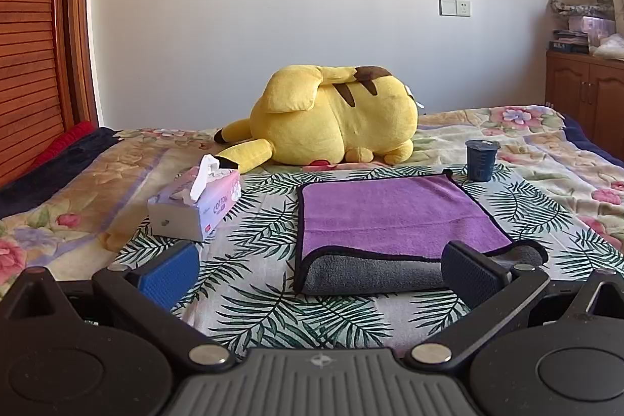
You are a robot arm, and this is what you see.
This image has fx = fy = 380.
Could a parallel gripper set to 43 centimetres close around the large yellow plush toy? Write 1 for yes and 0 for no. 1
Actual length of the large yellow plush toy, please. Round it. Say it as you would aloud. forty-one centimetres
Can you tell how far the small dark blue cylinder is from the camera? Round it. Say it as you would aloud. sixty-one centimetres
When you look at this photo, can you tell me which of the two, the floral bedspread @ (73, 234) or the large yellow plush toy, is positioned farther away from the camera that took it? the large yellow plush toy
